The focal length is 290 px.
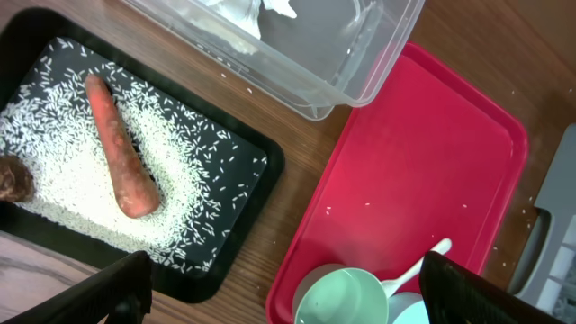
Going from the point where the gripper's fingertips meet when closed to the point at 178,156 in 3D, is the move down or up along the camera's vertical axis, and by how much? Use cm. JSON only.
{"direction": "up", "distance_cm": 4.1}

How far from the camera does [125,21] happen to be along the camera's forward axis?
0.299 m

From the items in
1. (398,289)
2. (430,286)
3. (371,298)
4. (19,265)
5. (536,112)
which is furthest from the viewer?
(536,112)

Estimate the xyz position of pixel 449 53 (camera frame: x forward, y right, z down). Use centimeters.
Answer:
(41.9, 23.3, -15.8)

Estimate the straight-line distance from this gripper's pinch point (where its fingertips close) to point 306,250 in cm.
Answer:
28.1

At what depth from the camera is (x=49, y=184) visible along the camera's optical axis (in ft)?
0.927

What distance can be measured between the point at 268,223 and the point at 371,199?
0.141 meters

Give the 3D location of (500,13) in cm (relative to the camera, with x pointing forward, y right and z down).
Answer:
(44.3, 32.6, -22.9)

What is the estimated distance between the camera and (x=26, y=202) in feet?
0.912

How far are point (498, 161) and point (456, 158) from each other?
0.083 m

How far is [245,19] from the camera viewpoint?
1.039ft

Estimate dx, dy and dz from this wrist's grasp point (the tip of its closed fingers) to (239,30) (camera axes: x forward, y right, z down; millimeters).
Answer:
(136, -38, -139)

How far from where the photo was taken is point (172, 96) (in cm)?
31.3

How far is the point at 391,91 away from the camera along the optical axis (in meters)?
0.391

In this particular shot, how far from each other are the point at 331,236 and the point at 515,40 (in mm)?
424

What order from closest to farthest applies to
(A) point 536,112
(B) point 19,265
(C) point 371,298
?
(B) point 19,265 < (C) point 371,298 < (A) point 536,112

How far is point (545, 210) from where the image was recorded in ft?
1.524

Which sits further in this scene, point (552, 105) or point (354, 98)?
point (552, 105)

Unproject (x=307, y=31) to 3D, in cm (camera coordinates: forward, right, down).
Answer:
(35.1, 2.2, -15.8)

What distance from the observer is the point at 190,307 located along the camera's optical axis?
0.331m

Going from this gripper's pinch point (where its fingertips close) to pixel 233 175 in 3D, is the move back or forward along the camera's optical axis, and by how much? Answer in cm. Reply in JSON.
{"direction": "forward", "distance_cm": 24.1}

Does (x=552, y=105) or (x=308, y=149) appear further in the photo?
(x=552, y=105)

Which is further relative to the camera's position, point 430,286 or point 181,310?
point 181,310

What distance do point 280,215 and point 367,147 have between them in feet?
0.474

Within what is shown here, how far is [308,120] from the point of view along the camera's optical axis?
0.361m

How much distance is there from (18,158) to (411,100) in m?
0.451

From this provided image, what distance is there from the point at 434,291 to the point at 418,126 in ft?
1.172
